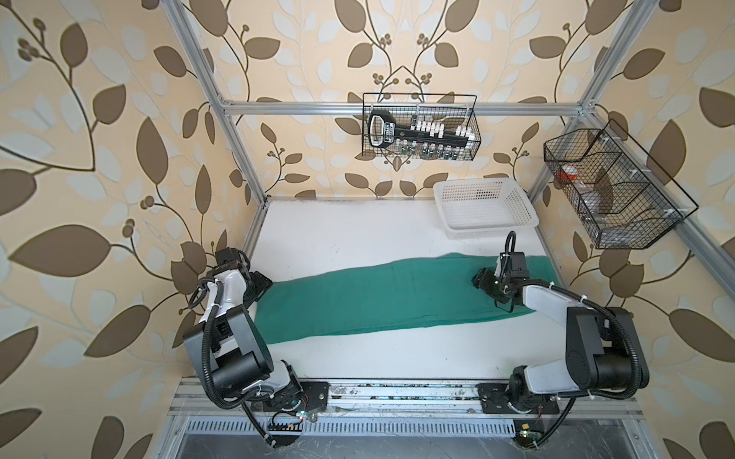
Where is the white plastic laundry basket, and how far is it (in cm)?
(468, 208), 119.5 cm
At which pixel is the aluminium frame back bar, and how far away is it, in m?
(231, 108), 0.928 m
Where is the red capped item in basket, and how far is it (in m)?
(567, 171), 0.890 m
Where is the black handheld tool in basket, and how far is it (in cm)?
(383, 129), 86.0 cm
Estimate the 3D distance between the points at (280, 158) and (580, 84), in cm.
106.0
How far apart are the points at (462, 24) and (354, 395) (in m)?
1.052
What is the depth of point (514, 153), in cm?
109.1
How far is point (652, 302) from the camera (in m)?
0.716
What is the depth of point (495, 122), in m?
0.992
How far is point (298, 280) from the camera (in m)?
0.979
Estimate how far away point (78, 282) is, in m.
0.514
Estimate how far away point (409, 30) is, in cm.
77.5
